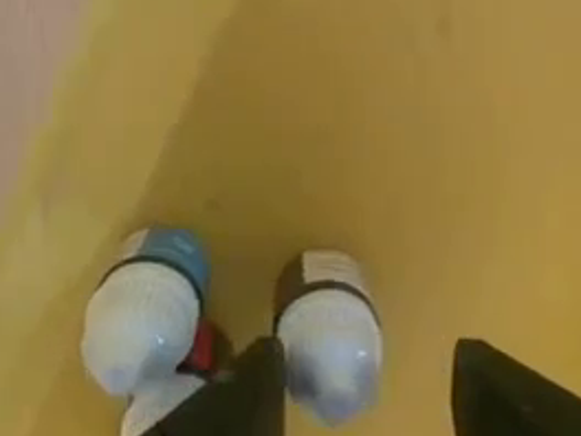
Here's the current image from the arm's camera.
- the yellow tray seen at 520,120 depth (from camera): 14 cm
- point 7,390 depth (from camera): 15 cm
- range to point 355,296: 12 cm
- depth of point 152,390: 11 cm
